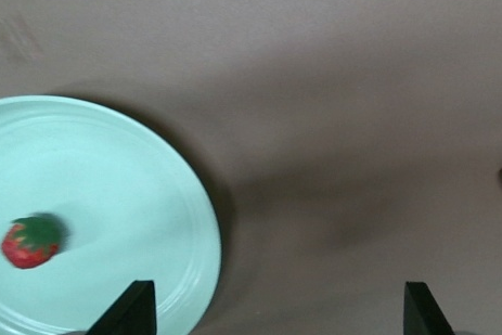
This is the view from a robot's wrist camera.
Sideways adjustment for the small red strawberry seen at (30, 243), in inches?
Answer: My estimate is 6.3 inches left.
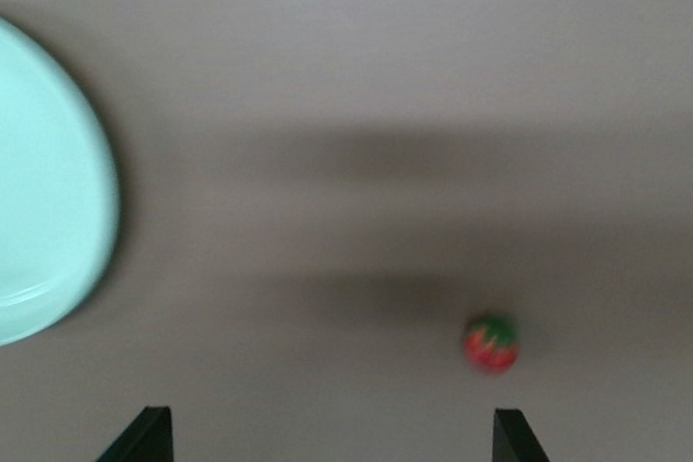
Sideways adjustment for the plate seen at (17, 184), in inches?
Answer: My estimate is 7.4 inches left.
